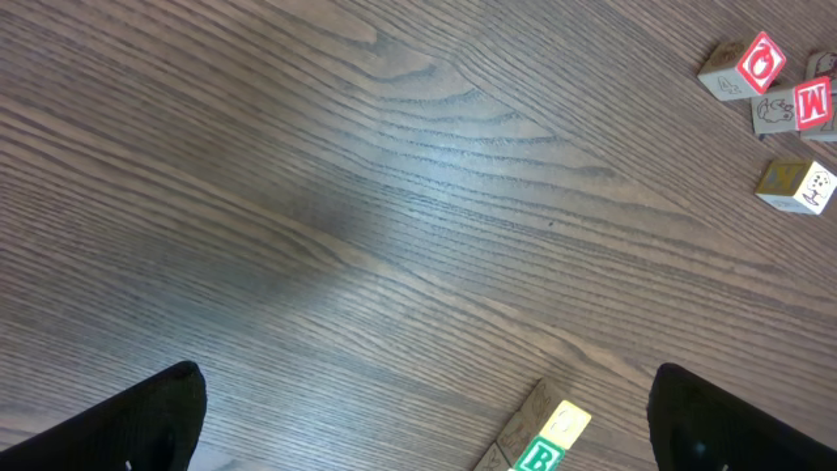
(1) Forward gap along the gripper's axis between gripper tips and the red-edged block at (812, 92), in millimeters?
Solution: 230
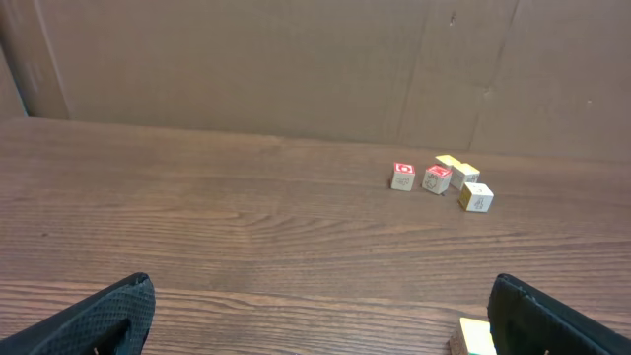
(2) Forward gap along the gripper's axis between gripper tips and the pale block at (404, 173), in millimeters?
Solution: 351
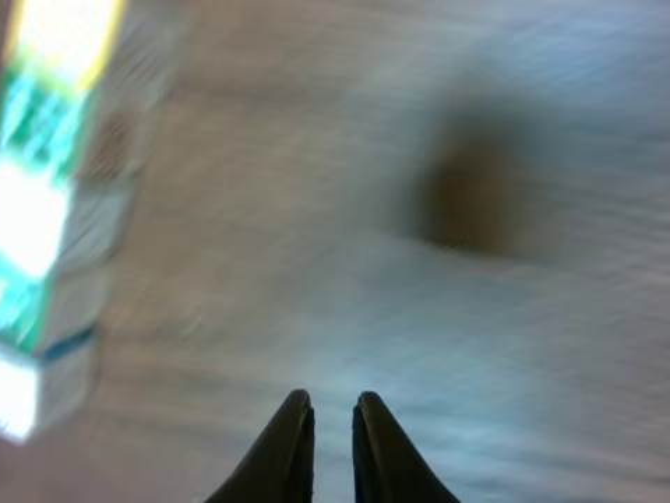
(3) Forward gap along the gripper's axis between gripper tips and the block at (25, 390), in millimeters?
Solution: 53
